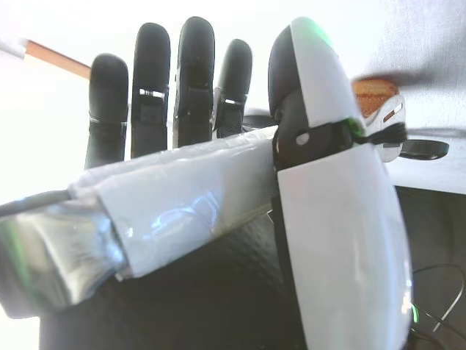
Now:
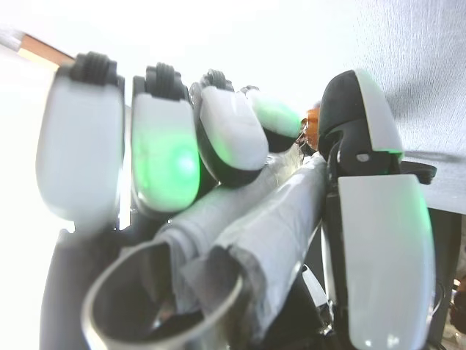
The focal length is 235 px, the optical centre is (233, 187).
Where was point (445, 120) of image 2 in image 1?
[451, 89]
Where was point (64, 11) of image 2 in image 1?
[59, 13]
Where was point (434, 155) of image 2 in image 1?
[446, 131]
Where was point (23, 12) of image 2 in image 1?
[24, 19]
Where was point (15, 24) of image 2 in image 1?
[18, 32]
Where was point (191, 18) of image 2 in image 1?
[174, 6]
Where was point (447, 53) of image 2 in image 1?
[438, 12]
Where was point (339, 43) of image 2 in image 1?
[323, 14]
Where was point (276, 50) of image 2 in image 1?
[262, 30]
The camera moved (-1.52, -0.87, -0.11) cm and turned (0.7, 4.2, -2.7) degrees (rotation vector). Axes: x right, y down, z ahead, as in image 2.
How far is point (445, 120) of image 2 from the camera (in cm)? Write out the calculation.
Same point in image 1: (451, 89)
Lens distortion: too large to triangulate
Depth ≈ 16.3 cm
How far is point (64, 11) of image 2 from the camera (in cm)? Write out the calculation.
Same point in image 1: (59, 13)
Lens distortion: too large to triangulate
Depth ≈ 15.9 cm
